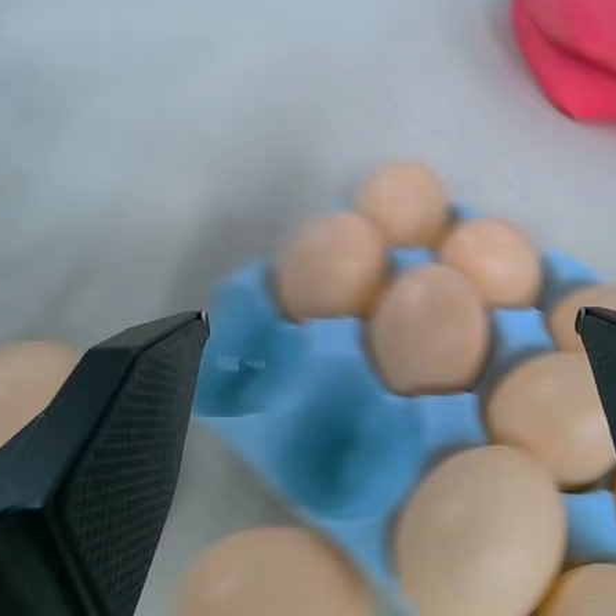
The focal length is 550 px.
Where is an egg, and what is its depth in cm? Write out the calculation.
Location: (481, 526)
Endpoints: (395, 530), (565, 530)
Span in pixels = 565 - 395 = 170 px
Actual span: about 4.4 cm
Distance from the camera = focal length * actual span / span in pixels = 550 * 4.4 / 170 = 14.2 cm
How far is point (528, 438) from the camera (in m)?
0.162
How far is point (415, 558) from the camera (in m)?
0.141
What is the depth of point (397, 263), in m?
0.213
